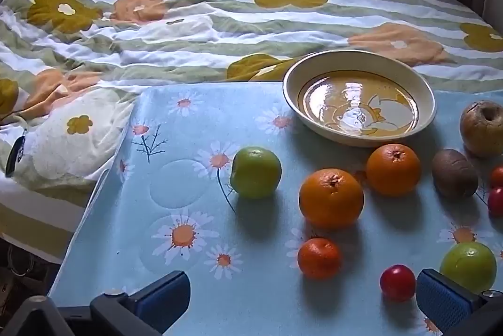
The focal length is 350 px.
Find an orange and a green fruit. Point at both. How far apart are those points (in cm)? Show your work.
Orange: at (330, 200), depth: about 31.1 cm
Green fruit: at (257, 168), depth: about 33.5 cm
Difference in the image plane: about 7.5 cm
Depth difference = 33.5 - 31.1 = 2.4 cm
Straight-line distance = sqrt(difference in the image plane^2 + depth difference^2) = sqrt(7.5^2 + 2.4^2) = 7.9 cm
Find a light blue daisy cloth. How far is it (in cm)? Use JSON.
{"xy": [160, 212], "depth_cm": 34.9}
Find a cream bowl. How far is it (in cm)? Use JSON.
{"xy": [320, 63], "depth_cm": 48.7}
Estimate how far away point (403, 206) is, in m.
0.361
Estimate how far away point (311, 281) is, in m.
0.308
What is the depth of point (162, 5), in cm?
108.5
